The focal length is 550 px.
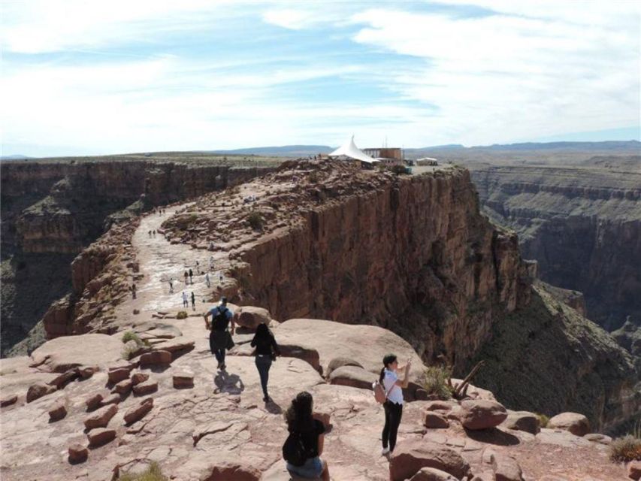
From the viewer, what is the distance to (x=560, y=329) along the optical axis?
192 feet

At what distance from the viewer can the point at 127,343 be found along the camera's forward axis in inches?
587

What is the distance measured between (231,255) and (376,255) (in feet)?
60.5

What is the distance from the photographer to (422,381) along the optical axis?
475 inches

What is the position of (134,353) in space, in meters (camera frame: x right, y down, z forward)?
(-4.62, 2.81, 13.71)

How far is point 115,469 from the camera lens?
8539mm

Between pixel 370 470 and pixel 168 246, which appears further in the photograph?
pixel 168 246

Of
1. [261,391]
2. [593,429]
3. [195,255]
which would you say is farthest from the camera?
[593,429]

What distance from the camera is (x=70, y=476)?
29.5 feet

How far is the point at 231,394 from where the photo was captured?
11.5 m

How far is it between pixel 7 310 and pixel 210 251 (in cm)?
5517

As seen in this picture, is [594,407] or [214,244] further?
[594,407]

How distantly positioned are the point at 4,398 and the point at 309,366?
6.83 meters

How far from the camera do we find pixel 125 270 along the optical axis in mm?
25422

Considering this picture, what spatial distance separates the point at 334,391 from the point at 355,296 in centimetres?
2594

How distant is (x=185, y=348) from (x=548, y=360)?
46.8 m

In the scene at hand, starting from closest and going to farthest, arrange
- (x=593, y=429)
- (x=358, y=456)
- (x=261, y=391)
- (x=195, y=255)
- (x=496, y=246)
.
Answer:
(x=358, y=456), (x=261, y=391), (x=195, y=255), (x=593, y=429), (x=496, y=246)

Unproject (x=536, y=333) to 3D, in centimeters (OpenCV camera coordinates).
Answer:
(2229, 959, 5700)

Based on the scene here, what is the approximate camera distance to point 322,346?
14648 millimetres

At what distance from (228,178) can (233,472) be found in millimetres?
71416

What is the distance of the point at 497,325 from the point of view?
57094 mm

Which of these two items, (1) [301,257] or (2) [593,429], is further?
(2) [593,429]

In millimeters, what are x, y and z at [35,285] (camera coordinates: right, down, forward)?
(-38252, 6106, 74062)
